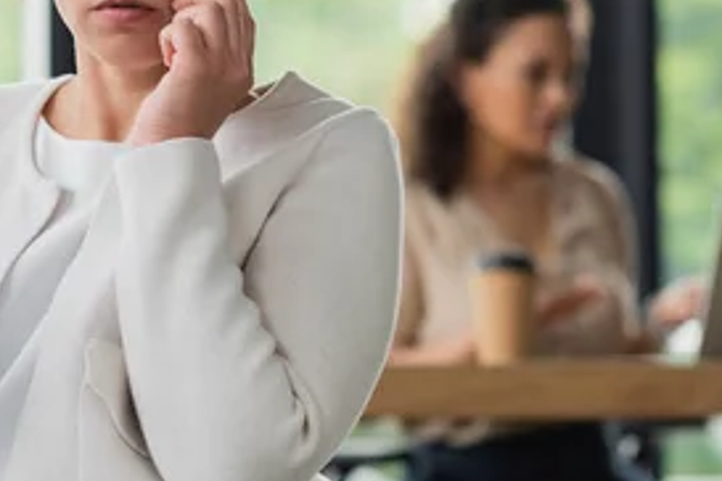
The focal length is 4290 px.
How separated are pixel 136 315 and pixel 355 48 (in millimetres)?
5703

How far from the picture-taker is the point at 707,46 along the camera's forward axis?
8.97 m

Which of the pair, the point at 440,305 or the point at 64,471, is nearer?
the point at 64,471

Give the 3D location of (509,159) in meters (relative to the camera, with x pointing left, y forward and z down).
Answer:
(-0.22, 6.45, -0.12)

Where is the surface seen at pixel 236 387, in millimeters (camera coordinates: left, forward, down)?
(85, 2948, 101)

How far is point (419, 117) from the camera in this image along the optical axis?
21.0ft

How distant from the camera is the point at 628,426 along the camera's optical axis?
21.7 feet

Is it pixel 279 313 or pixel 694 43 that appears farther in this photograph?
pixel 694 43

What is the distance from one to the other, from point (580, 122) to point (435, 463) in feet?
8.94

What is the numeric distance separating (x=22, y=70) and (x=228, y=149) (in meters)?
4.85

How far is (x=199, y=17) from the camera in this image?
124 inches

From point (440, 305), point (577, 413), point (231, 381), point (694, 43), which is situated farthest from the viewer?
point (694, 43)

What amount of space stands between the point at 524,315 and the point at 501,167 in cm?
112

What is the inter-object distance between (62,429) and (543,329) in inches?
119

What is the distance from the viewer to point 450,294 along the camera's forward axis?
620cm

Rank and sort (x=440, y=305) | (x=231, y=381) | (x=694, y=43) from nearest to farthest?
(x=231, y=381) < (x=440, y=305) < (x=694, y=43)

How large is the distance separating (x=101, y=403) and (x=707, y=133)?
6.12 m

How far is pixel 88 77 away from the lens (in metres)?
3.50

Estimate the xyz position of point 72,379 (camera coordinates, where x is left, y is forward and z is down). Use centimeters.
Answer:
(21, 306, 10)

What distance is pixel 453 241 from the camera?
6.24 m

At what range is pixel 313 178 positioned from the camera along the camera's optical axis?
10.5ft

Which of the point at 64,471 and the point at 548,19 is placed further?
the point at 548,19

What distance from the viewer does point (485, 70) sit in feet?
20.8
